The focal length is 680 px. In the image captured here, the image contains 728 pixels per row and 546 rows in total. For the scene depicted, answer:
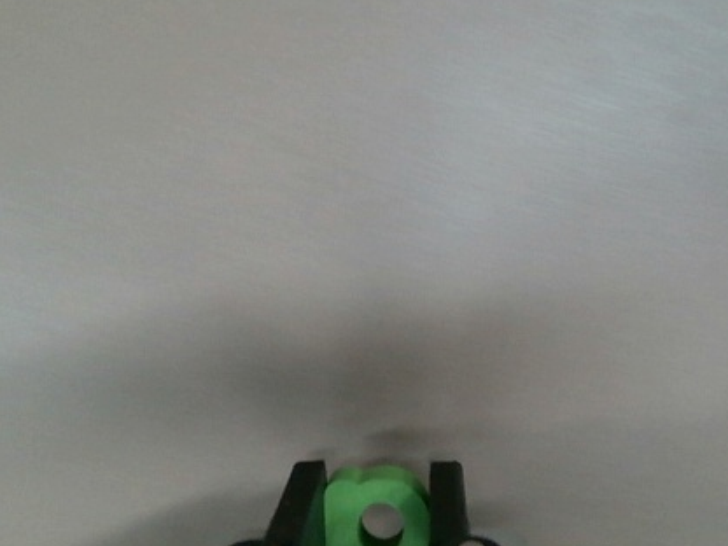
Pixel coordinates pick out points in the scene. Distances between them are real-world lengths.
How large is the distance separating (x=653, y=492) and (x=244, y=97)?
142 mm

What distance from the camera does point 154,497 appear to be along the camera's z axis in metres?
0.181

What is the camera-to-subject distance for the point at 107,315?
0.181m

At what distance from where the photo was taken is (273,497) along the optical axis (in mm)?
177

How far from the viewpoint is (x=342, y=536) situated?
15.2cm

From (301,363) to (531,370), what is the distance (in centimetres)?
5.7

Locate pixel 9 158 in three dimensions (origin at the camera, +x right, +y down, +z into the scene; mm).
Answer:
(-92, -30, 182)

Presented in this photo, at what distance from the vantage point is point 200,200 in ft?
0.576

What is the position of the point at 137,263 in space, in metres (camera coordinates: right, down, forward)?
(-0.058, -0.003, 0.179)

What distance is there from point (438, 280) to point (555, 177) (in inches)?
1.51

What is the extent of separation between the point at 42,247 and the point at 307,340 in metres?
0.073

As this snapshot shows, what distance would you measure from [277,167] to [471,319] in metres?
0.062

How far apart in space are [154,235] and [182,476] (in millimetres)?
62

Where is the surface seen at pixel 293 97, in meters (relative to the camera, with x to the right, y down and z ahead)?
(-0.018, -0.044, 0.171)

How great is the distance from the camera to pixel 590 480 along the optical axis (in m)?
0.165

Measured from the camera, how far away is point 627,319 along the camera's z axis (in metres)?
0.162

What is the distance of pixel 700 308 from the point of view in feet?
0.522

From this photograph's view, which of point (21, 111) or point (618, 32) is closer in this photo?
point (618, 32)

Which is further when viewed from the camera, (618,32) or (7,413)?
(7,413)

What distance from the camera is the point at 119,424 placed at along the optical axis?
18.2 cm
